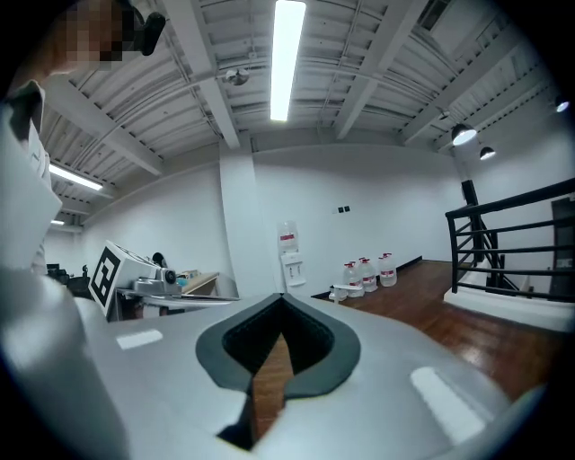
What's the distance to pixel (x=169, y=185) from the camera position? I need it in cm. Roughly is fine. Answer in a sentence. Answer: It's 208 centimeters away.
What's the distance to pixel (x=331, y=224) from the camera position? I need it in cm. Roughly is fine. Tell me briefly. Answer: Roughly 214 centimeters.
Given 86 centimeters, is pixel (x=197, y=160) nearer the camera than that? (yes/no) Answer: No
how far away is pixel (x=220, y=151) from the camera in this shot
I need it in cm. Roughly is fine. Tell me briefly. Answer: 197 centimeters from the camera.
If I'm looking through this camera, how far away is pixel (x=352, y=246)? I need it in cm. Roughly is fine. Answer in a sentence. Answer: Its depth is about 212 centimeters.
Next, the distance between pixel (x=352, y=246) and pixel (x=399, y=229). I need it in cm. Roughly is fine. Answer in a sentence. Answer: My estimate is 114 centimeters.
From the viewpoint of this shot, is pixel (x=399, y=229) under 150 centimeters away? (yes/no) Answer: No
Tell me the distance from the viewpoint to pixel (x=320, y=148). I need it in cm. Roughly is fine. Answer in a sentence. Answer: That's 223 centimeters.
